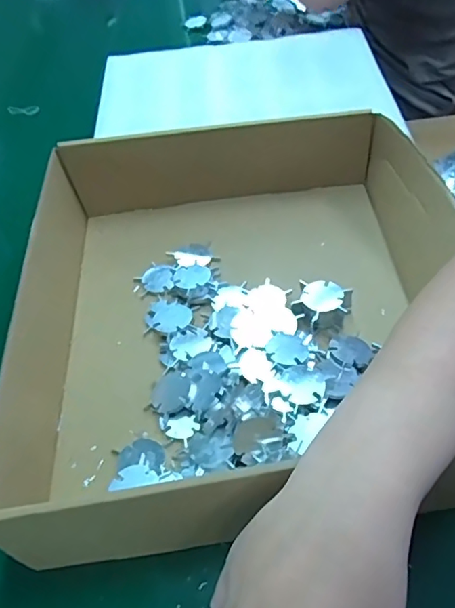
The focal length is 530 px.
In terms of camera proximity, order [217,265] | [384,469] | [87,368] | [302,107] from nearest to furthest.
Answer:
1. [384,469]
2. [87,368]
3. [217,265]
4. [302,107]

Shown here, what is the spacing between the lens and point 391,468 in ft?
0.731

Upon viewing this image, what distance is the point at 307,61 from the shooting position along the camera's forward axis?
26.34 inches

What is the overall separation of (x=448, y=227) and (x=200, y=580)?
31.9 centimetres

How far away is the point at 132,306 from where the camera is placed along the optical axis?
0.464 metres

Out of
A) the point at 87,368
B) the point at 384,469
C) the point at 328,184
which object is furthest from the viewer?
the point at 328,184

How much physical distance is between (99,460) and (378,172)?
359 mm

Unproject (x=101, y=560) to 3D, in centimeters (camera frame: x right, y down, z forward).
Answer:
(-7.7, 15.8, 32.0)

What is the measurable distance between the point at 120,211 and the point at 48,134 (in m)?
1.400

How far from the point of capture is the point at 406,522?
214 millimetres

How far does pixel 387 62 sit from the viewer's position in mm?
919

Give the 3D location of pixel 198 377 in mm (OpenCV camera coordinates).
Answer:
(-21, 55, 388)

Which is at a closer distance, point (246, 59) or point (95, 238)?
point (95, 238)

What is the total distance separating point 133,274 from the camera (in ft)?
1.601

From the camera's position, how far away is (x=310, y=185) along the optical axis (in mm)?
548

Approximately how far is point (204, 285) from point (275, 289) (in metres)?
0.060

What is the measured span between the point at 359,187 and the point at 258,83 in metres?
0.224

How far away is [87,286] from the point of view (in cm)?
49.0

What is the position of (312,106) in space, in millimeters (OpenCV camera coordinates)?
(104, -235, 649)

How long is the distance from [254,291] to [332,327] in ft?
0.237

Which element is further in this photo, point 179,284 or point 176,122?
point 176,122

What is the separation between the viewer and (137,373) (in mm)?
416

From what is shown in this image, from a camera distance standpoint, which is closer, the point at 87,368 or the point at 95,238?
the point at 87,368
